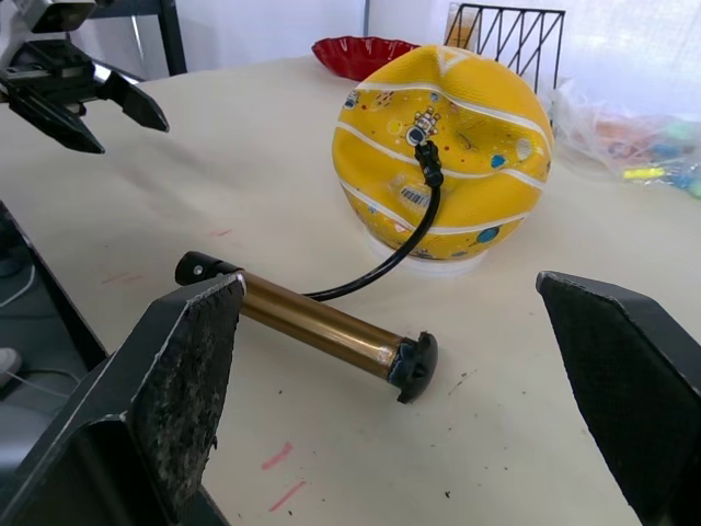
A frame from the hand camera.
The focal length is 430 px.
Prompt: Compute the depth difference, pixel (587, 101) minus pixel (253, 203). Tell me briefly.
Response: The range offset of pixel (587, 101) beyond pixel (253, 203) is 16.5 cm.

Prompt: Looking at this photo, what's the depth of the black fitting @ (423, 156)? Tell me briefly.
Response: The black fitting @ (423, 156) is at a depth of 33.6 cm.

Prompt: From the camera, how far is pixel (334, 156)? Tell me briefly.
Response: The scene depth at pixel (334, 156) is 36.8 cm.

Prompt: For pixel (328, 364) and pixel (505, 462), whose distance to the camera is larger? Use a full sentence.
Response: Ranking pixel (328, 364) and pixel (505, 462) by depth, the farther comes out as pixel (328, 364).

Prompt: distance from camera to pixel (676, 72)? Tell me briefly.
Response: The range from the camera to pixel (676, 72) is 67.1 cm.

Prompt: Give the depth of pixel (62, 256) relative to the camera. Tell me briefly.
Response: Pixel (62, 256) appears at a camera distance of 37.3 cm.

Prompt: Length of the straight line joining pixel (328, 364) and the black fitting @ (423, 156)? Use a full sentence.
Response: distance from pixel (328, 364) to the black fitting @ (423, 156) is roughly 17.4 cm

